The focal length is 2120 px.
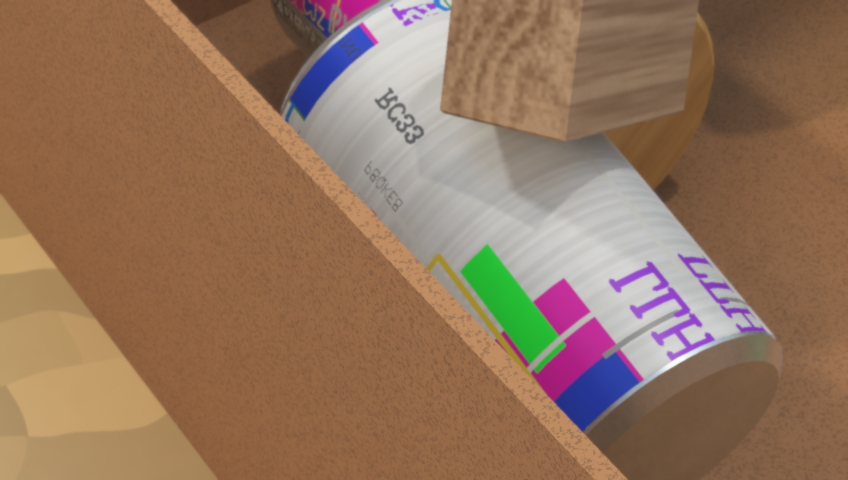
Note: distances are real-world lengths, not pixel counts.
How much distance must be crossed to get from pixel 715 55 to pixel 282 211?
28.1 cm

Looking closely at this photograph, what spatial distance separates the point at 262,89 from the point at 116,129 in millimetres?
177

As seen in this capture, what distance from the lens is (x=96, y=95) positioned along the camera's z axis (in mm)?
484

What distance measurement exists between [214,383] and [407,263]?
15.8 cm

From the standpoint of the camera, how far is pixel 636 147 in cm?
58.1

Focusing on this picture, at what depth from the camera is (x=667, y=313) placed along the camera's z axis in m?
0.448

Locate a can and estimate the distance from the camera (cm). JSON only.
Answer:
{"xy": [543, 249], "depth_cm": 45.8}

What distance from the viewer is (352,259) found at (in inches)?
14.83

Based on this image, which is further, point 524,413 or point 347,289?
point 347,289

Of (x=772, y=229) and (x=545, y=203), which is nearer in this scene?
(x=545, y=203)

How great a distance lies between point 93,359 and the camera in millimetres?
583

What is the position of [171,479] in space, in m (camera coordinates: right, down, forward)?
(-0.066, 0.062, 0.551)

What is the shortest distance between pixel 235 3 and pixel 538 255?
0.841 ft

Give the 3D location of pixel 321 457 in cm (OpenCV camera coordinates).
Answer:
(-2.2, 4.7, 45.3)

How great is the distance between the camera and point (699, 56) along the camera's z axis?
57.3 cm

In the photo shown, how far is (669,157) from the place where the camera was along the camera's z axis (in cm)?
59.2

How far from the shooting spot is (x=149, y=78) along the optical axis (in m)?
0.439

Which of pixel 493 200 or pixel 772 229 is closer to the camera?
pixel 493 200
